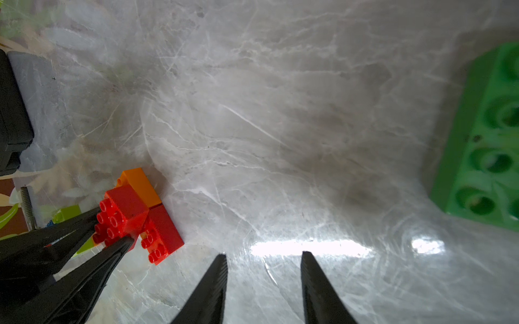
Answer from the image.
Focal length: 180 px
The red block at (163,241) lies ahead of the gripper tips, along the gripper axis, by 7 centimetres.
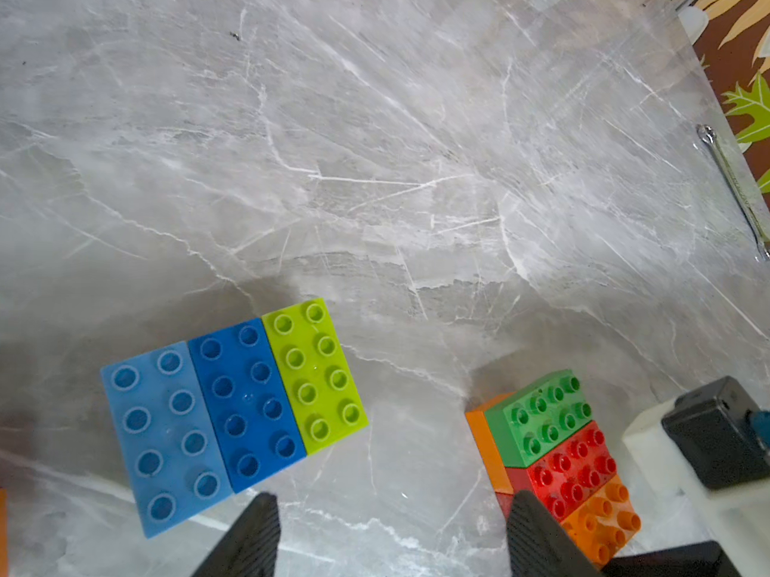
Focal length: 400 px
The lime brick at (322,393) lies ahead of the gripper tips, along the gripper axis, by 8 centimetres.
